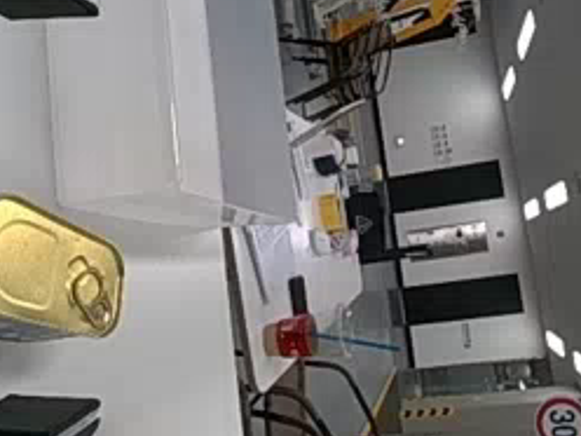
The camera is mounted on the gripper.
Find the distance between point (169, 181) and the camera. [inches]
12.4 in.
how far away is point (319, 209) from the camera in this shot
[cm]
150.7 cm.
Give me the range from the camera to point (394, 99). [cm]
756.2 cm.
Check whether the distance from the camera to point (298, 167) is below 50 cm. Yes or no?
No.
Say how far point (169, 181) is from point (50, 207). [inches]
3.3 in.
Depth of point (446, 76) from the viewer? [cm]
734.0 cm.
